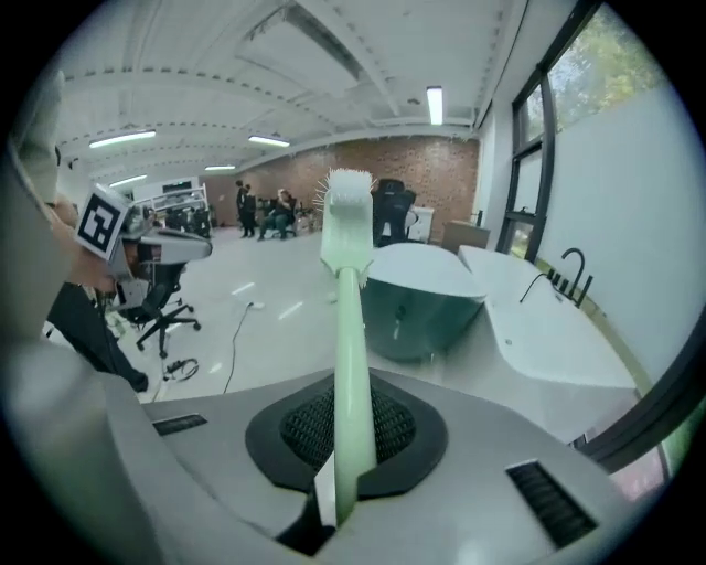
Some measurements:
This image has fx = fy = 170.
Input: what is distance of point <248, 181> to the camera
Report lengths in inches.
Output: Close to 271.1 inches.
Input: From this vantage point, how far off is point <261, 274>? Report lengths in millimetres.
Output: Its depth is about 2559 millimetres.
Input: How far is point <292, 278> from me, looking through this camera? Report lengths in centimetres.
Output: About 243.3 centimetres from the camera.
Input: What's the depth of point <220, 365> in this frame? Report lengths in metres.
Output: Maybe 1.027 metres.
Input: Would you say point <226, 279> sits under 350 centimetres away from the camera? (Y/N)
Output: Y.
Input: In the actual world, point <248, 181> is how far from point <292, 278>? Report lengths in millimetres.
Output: I'd say 7713 millimetres.
